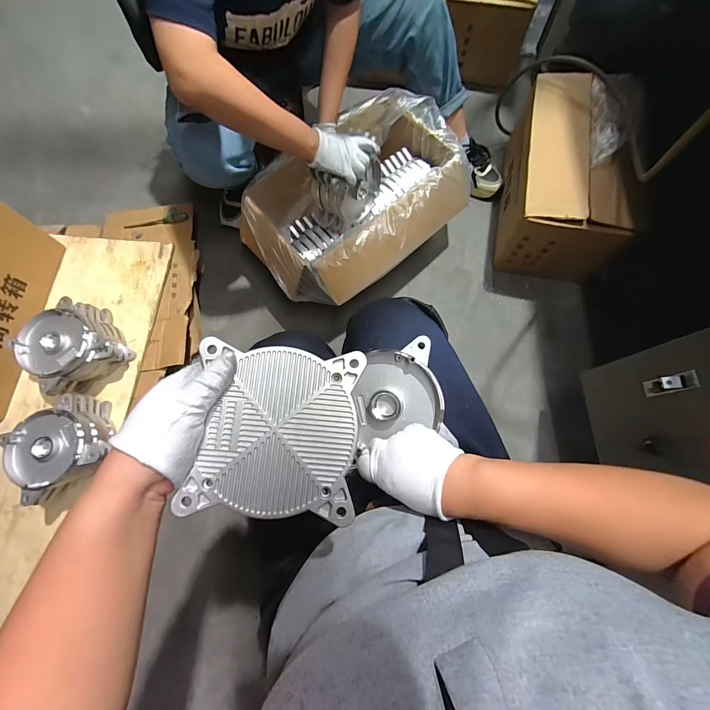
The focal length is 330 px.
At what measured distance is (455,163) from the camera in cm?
70.0

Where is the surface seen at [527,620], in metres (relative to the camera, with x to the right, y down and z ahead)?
(0.095, 0.146, 0.178)

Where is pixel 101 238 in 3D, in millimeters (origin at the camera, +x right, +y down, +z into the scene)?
(-620, -285, 796)

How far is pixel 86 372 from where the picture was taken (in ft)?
2.161

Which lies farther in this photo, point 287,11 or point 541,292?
point 541,292

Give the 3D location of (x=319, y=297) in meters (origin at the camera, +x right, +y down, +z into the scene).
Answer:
(-0.079, -0.127, 0.722)

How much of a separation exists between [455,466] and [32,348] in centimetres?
78.9

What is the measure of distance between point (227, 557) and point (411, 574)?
23.45 inches

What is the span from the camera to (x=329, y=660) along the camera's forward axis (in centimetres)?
19.0

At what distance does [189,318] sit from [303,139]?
18.85 inches

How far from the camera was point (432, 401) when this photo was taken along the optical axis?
401 millimetres

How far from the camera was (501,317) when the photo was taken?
0.808 metres

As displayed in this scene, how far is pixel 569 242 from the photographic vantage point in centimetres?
69.3

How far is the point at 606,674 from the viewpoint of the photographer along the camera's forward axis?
0.509 feet

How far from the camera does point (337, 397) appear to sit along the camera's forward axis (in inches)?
11.19

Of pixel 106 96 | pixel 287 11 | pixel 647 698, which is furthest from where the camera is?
pixel 106 96

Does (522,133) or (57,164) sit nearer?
(522,133)

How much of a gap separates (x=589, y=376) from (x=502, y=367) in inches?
7.91

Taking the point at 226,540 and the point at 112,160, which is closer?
the point at 226,540

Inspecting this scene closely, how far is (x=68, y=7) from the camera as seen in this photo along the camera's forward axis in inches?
42.91

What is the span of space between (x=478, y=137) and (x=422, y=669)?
3.962 feet

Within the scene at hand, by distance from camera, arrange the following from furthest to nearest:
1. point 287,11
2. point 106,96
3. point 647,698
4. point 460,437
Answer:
1. point 106,96
2. point 287,11
3. point 460,437
4. point 647,698

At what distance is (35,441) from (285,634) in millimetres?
561
